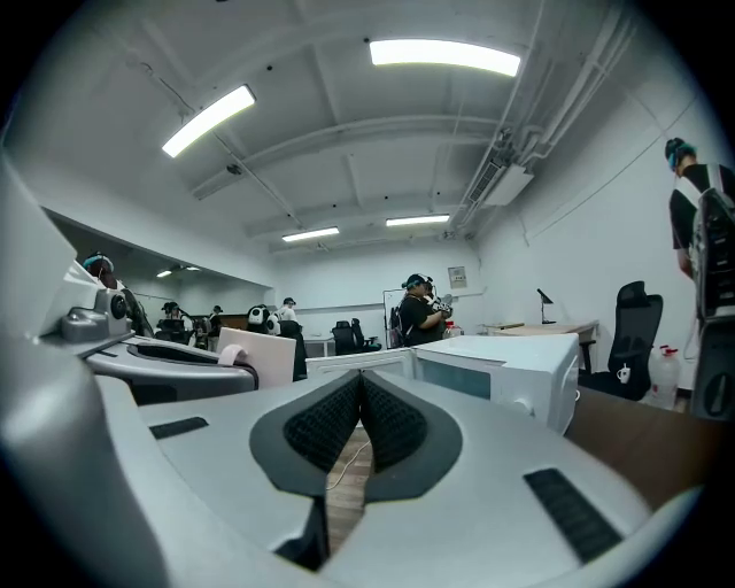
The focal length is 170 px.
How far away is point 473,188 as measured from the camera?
93.11 inches

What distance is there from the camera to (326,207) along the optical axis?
346.4cm

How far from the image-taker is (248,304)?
428.3 centimetres

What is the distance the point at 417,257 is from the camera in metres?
4.36

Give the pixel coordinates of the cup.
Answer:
(264, 358)

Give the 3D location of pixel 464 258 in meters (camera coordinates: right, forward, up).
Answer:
(2.634, 4.172, 0.787)

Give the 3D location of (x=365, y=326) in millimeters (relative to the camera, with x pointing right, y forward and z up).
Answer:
(33, 4334, -961)

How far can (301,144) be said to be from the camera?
1955 mm

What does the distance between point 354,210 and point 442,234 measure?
2.31 m

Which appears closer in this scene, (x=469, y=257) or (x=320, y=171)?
(x=320, y=171)

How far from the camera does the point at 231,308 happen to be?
13.897 feet

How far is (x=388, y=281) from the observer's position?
14.374 ft

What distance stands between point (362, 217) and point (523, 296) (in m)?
3.54

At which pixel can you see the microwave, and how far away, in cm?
(505, 365), 25.1 cm

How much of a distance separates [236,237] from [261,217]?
73.4 centimetres

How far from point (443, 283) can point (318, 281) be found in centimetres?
329.1

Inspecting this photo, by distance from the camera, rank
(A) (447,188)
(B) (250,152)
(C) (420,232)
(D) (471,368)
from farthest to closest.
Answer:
(C) (420,232)
(A) (447,188)
(B) (250,152)
(D) (471,368)

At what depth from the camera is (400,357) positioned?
22.04 inches

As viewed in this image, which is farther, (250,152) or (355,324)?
(355,324)
